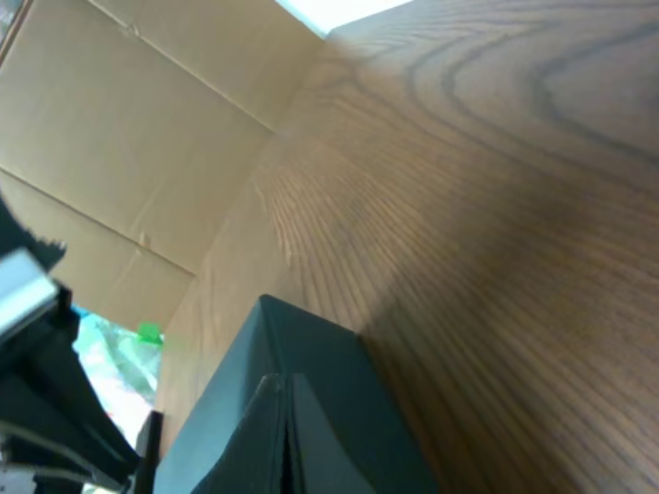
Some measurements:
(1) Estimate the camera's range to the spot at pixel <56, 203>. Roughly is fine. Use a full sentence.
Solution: In camera coordinates, the spot at pixel <56, 203> has a depth of 945 mm.
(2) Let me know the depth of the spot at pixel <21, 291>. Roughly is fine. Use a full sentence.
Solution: The distance between the lens and the spot at pixel <21, 291> is 163 mm.
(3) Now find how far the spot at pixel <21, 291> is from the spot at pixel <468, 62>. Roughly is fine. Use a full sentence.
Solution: The 3D distance between the spot at pixel <468, 62> and the spot at pixel <21, 291> comes to 363 mm.
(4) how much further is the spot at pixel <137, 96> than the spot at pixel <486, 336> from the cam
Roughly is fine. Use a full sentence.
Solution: The front-to-back separation from the spot at pixel <486, 336> back to the spot at pixel <137, 96> is 665 mm.
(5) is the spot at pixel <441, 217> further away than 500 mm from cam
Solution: no
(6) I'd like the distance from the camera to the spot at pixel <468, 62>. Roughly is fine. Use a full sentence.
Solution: In this image, the depth of the spot at pixel <468, 62> is roughly 380 mm.
